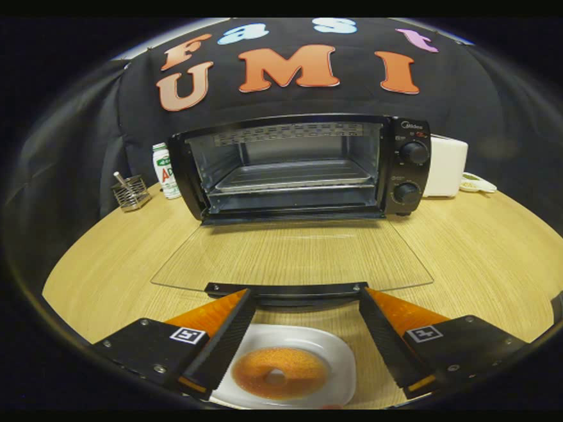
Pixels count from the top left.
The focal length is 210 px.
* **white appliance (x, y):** (x=446, y=166)
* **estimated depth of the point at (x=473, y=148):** 56.3 centimeters
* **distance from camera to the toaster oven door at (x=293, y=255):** 27.6 centimeters
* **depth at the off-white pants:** No off-white pants in this image
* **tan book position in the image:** Not in the image
